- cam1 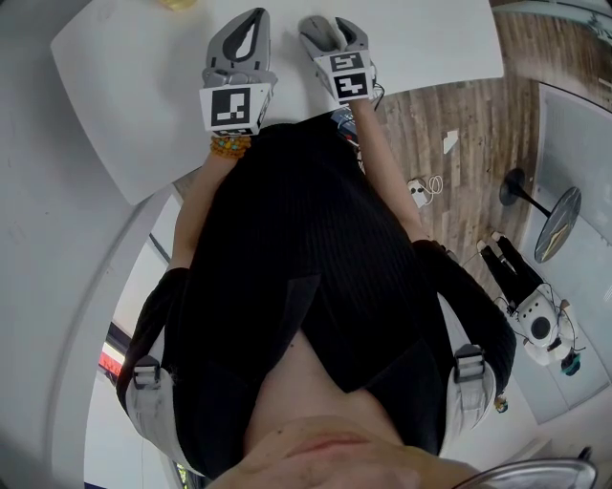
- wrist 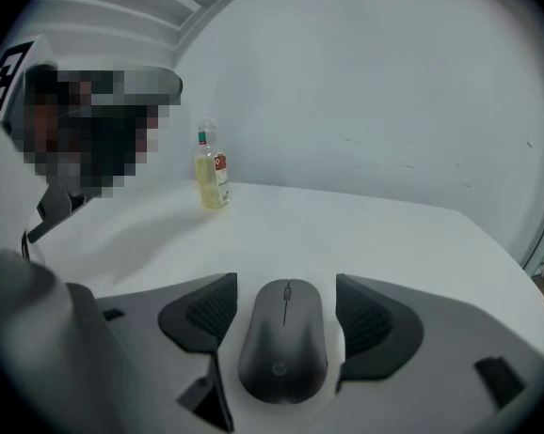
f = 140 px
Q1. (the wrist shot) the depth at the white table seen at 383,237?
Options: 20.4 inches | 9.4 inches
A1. 9.4 inches

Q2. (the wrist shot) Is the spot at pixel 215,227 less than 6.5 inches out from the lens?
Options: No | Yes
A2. No

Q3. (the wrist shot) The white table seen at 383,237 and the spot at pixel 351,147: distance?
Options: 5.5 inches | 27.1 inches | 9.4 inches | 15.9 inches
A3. 15.9 inches

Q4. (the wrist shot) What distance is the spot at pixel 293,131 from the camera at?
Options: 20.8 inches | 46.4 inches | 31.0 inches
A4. 20.8 inches

